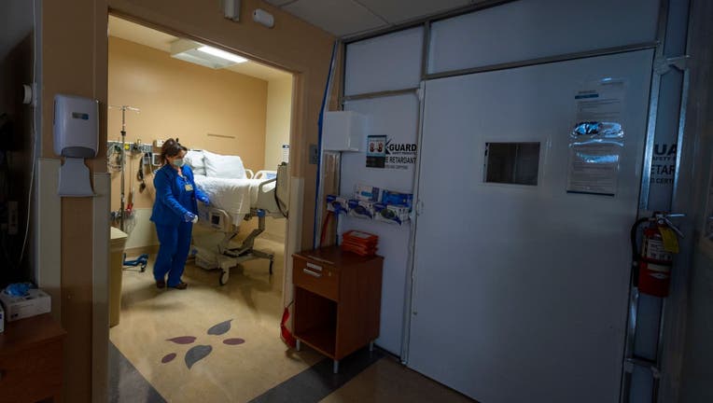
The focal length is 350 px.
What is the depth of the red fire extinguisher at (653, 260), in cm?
155.9
